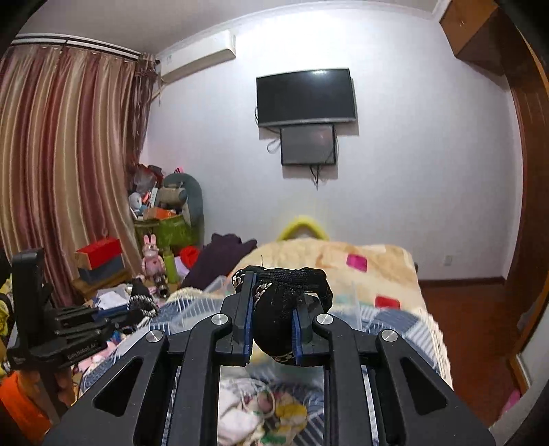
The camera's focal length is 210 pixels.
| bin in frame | Yes |
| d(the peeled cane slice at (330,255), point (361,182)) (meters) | Not in view |
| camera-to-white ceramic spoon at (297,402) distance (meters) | White ceramic spoon not found |
